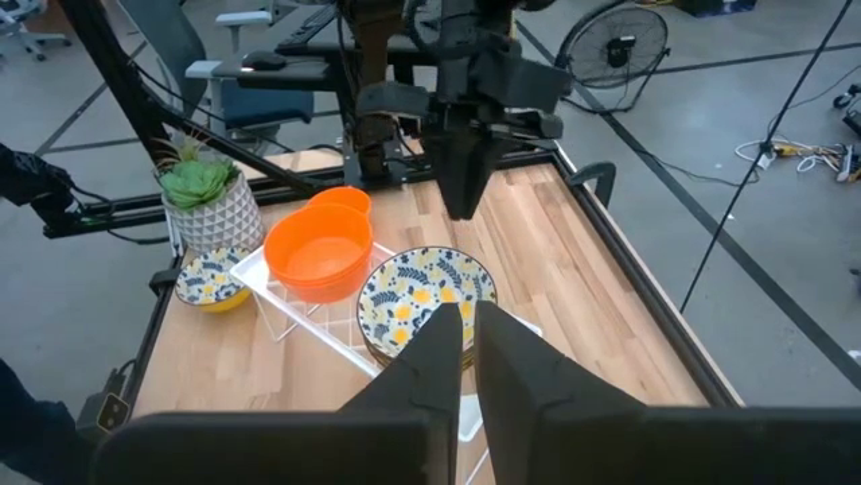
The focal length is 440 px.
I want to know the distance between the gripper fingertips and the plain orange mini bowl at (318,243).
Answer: Around 44.3 cm to the plain orange mini bowl at (318,243).
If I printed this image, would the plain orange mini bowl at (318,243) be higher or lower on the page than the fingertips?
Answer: The plain orange mini bowl at (318,243) is higher in the image.
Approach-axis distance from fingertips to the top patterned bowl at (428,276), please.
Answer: Looks like 29.8 cm.
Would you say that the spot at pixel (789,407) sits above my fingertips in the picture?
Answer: No.
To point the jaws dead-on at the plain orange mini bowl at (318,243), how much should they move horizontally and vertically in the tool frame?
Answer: The in-plane displacement from the gripper axis to the plain orange mini bowl at (318,243) amounts to 14.2 cm to the left and 12.8 cm down.
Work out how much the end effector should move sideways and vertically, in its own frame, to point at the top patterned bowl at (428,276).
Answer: The alignment correction needed for the top patterned bowl at (428,276) in the end effector's frame is 0.9 cm to the left and 12.5 cm down.
